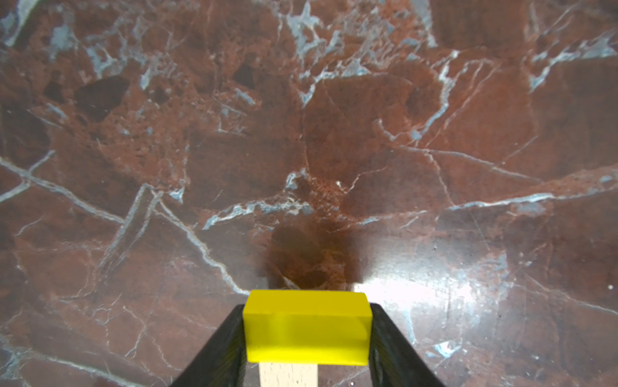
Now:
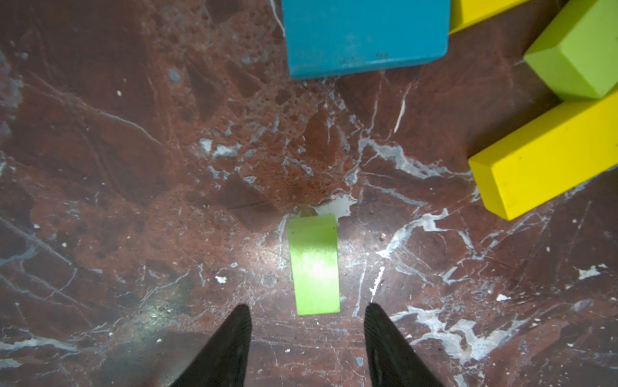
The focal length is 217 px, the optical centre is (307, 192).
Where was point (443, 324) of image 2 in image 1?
out of view
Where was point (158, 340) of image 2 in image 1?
out of view
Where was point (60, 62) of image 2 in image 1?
[561, 266]
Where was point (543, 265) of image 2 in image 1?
out of view
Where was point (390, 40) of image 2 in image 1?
out of view
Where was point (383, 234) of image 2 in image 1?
out of view
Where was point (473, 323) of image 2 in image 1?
out of view
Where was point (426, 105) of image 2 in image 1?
out of view
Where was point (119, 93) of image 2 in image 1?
[610, 287]
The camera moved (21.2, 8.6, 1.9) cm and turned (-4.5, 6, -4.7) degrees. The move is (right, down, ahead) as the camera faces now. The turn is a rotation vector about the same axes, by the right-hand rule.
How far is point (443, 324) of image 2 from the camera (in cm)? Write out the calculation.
Match in image 1: out of view, so can't triangulate
Depth ≈ 14.0 cm
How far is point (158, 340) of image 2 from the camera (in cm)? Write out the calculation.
Match in image 1: out of view, so can't triangulate
Depth ≈ 14.2 cm
